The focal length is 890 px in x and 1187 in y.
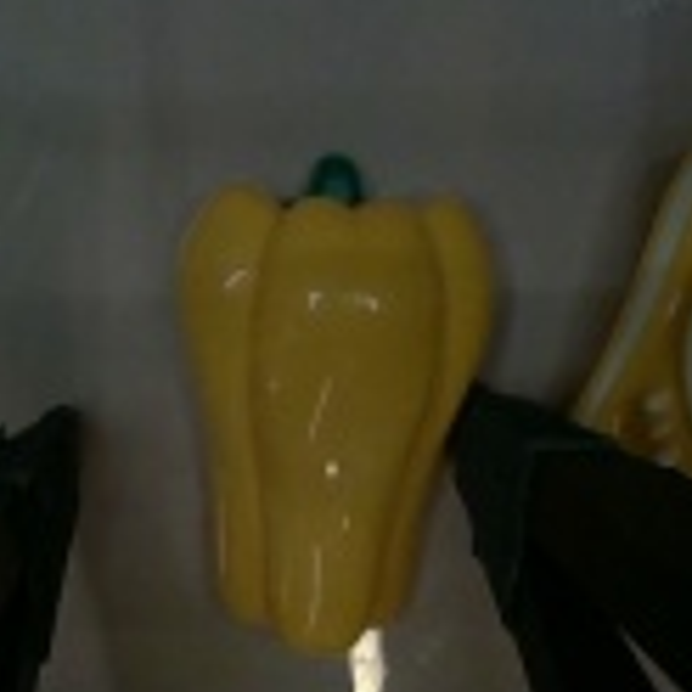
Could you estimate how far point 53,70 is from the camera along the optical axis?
148mm

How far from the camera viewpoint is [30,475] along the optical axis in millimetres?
113

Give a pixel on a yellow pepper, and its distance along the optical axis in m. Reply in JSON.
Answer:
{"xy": [334, 391], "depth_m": 0.141}

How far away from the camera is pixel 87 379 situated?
15.8cm

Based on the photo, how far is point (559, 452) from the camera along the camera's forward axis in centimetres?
11.8

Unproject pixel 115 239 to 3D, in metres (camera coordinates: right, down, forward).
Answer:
(-0.041, -0.014, 0.154)

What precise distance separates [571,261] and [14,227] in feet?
0.321

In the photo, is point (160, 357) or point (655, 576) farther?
point (160, 357)

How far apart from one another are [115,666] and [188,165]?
0.246 ft

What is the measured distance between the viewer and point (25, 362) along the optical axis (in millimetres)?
157

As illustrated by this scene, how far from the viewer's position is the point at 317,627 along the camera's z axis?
14.9cm

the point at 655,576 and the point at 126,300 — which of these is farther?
the point at 126,300

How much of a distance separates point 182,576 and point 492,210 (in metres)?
0.076

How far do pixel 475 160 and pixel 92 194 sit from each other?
2.61 inches

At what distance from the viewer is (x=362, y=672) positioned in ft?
0.562

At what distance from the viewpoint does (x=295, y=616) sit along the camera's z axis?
0.149m

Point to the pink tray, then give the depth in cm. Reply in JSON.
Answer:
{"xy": [8, 120], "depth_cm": 14.9}

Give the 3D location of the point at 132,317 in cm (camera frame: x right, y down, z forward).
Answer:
(-3.9, -0.4, 15.7)

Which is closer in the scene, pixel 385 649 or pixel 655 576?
pixel 655 576
